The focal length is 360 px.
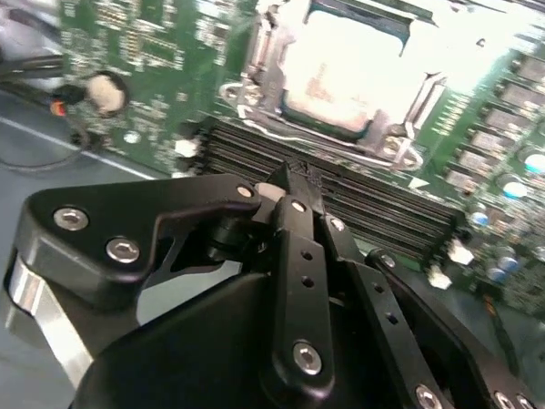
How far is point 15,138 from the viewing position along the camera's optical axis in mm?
208

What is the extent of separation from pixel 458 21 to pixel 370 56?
0.034 metres

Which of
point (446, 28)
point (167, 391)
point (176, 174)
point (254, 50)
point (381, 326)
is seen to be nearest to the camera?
point (167, 391)

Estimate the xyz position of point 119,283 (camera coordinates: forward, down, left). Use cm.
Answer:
(6.5, 1.4, 2.8)

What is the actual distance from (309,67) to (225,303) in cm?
11.5

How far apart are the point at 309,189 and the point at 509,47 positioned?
9.4cm

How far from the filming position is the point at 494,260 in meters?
0.189

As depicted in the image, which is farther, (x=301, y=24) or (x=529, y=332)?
(x=529, y=332)

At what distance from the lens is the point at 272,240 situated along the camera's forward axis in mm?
101

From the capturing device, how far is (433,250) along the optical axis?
0.625 ft

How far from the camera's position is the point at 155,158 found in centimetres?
21.3

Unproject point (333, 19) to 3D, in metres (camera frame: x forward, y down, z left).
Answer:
(0.142, -0.073, -0.024)

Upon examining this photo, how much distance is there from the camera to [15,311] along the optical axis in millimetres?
74

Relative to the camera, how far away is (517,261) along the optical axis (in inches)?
7.43

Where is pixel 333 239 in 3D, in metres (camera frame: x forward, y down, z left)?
(0.115, 0.011, -0.019)

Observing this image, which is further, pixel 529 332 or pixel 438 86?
pixel 529 332

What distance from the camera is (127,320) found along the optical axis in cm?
6.9

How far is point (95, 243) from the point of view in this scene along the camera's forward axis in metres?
0.068

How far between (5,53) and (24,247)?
8.52 inches

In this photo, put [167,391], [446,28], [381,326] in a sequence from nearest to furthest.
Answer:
[167,391] → [381,326] → [446,28]

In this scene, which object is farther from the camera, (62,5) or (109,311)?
(62,5)

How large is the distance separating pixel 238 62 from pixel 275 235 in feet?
0.334
